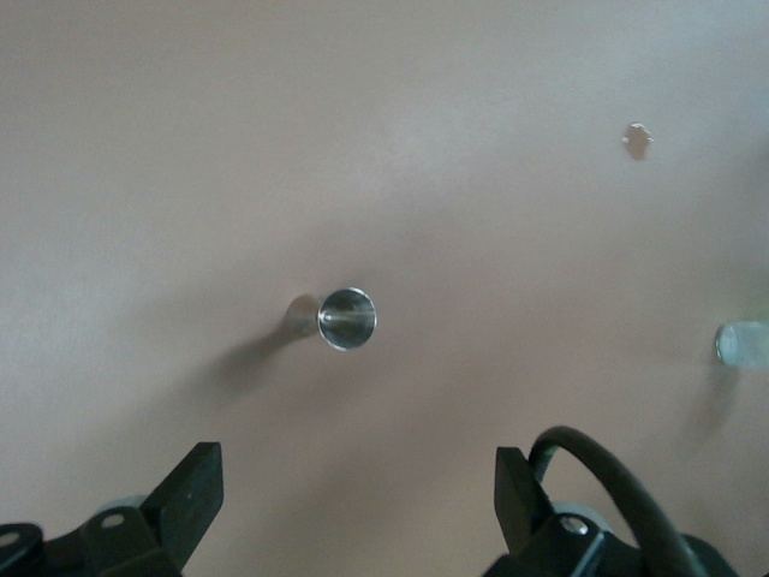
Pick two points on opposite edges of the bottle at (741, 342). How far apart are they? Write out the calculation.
True span ≈ 7.3 cm
Edges: (741, 321), (741, 367)
Span in pixels = 367 − 321 = 46 px
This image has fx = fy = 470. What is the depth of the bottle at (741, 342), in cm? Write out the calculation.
Distance = focal length × true span ÷ span in pixels = 470 × 7.3 ÷ 46 = 74.6 cm
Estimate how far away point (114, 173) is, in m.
0.395
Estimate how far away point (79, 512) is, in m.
0.378
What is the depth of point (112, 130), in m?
0.395
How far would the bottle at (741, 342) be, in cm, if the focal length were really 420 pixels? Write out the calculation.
Distance = focal length × true span ÷ span in pixels = 420 × 7.3 ÷ 46 = 66.7 cm
